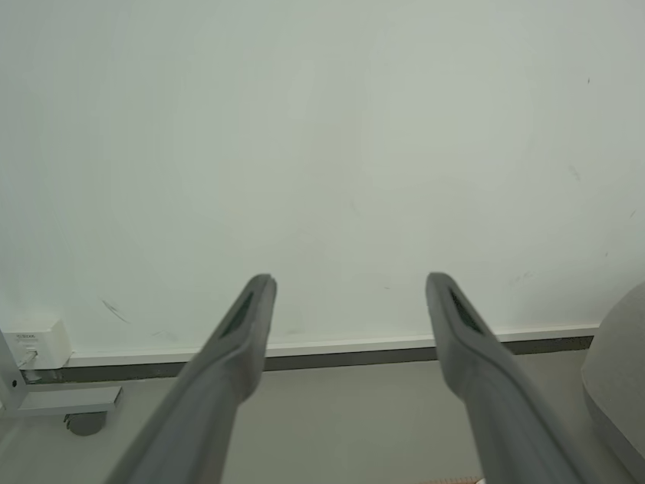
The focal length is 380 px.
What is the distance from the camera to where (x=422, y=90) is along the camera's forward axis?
0.615m

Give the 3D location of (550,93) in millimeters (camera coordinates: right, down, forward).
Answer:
(394, -259, 626)

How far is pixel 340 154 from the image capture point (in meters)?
0.648

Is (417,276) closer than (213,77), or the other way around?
(213,77)

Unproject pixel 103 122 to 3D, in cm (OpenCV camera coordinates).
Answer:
(-34.5, -18.9, 60.6)

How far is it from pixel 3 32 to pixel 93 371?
2.001 ft

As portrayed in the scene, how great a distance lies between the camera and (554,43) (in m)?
0.595

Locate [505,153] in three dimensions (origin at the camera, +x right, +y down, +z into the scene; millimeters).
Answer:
(332, -160, 663)

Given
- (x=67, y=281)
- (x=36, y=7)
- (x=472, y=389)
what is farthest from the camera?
(x=67, y=281)

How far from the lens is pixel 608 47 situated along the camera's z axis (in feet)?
1.966

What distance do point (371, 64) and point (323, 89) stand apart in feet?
0.280

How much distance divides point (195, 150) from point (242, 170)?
0.081 metres

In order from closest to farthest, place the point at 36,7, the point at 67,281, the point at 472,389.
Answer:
the point at 472,389, the point at 36,7, the point at 67,281

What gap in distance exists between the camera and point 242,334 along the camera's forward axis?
8.3 centimetres

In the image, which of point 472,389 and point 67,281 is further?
point 67,281

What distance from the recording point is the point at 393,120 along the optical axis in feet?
2.069

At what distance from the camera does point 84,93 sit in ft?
1.933

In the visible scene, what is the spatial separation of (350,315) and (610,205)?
1.879 ft

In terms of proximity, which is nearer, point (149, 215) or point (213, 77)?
point (213, 77)

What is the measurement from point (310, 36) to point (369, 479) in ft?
2.328

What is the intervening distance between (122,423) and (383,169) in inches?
26.52

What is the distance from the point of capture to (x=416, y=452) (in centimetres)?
63.0

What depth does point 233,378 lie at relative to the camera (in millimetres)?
79
